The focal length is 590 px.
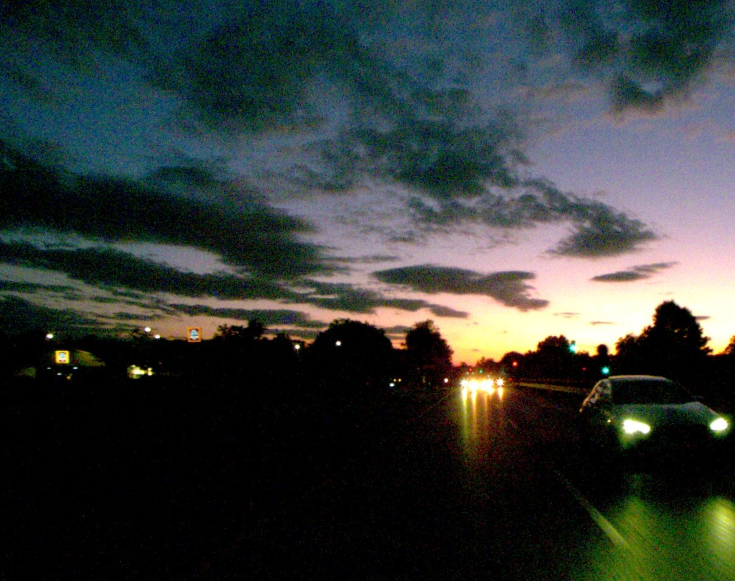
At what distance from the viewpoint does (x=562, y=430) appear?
49.9ft

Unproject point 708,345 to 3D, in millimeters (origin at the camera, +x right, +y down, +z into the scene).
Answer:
(47814, 7065, 70965)

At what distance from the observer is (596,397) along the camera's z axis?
38.5ft

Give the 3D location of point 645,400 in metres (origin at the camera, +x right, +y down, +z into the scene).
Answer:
(6.48, 2.38, 11.77)

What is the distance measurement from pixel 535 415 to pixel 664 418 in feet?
40.0

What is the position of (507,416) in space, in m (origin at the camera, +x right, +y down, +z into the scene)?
(6.10, 4.88, 21.62)

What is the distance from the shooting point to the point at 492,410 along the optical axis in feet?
86.0

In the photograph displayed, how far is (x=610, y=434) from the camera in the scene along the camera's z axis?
9.93m

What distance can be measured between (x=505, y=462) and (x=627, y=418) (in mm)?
2434

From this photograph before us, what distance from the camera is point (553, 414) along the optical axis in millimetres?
21515

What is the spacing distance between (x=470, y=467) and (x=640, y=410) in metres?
3.51

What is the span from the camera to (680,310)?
71.9m

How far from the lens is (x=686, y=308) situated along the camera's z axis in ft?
237

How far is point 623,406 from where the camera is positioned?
10674 millimetres

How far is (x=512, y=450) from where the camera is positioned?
11.8 meters
